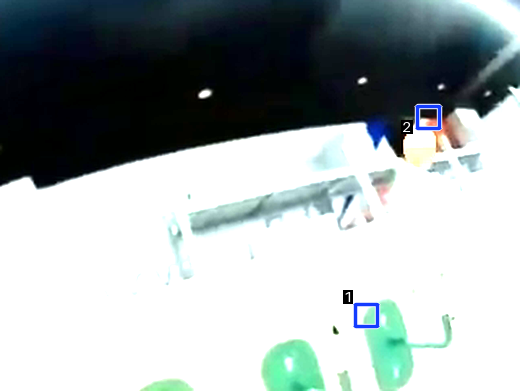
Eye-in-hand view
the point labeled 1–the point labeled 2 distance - 508.2 cm.
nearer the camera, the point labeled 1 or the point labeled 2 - The point labeled 1.
